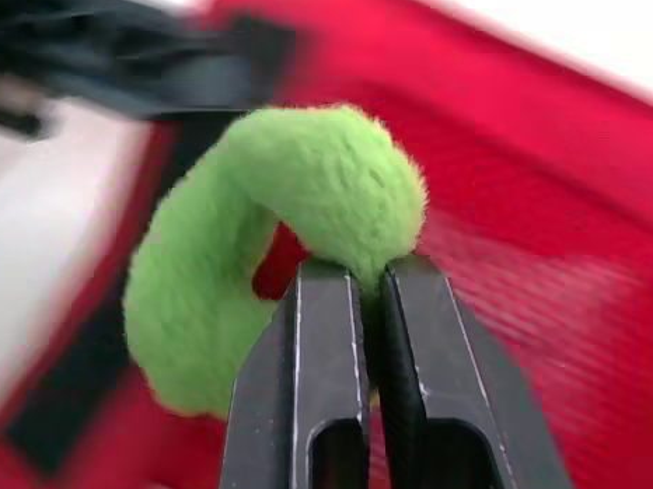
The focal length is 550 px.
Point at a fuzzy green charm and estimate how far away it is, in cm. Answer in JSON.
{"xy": [325, 173], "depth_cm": 8.9}
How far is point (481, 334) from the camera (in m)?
0.069
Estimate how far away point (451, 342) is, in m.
0.067
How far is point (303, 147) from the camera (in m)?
0.093
